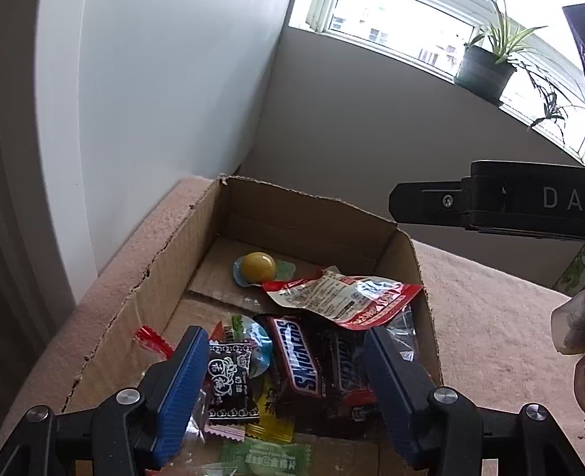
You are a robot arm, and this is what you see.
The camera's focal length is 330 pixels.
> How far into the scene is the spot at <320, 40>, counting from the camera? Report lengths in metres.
Around 0.637 metres.
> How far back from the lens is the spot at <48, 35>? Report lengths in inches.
Around 3.8 inches.
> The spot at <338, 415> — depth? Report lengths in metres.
Around 0.177 metres.
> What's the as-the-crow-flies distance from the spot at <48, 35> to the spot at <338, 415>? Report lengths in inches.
Around 10.2 inches.
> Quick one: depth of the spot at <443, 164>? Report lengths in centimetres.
Around 75.1 centimetres.
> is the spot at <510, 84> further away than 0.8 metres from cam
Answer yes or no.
Yes.
